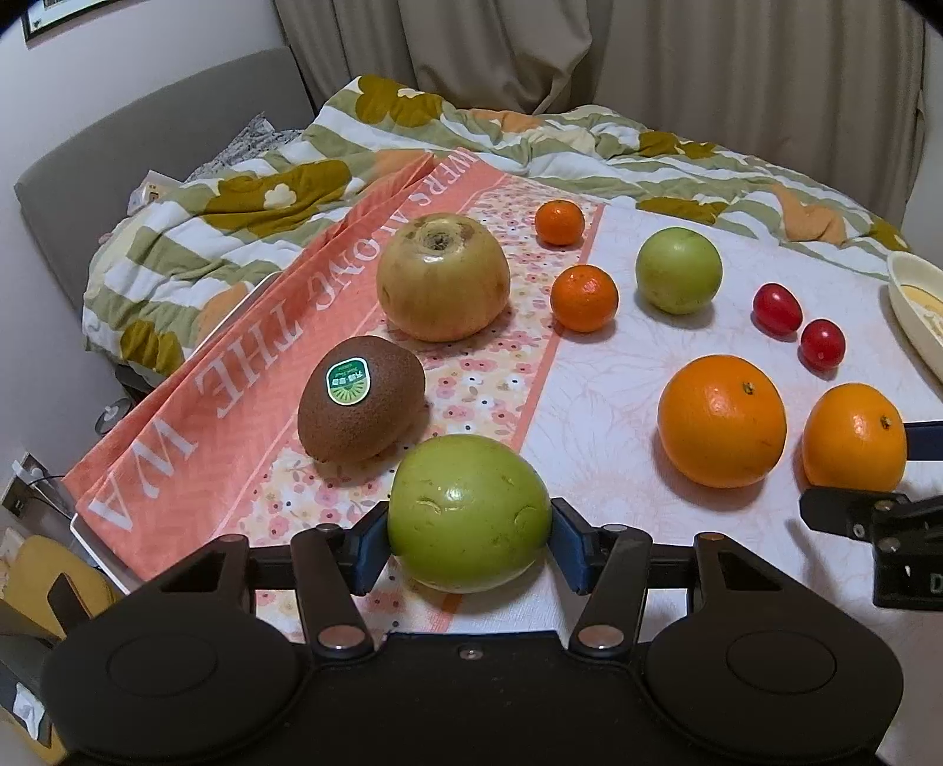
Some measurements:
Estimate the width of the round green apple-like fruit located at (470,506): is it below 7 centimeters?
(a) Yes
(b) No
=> a
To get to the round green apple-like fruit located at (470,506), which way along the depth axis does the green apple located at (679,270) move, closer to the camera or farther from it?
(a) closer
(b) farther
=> a
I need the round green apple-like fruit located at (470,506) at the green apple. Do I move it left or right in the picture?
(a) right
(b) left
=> a
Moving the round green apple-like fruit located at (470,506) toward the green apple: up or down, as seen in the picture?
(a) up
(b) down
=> a
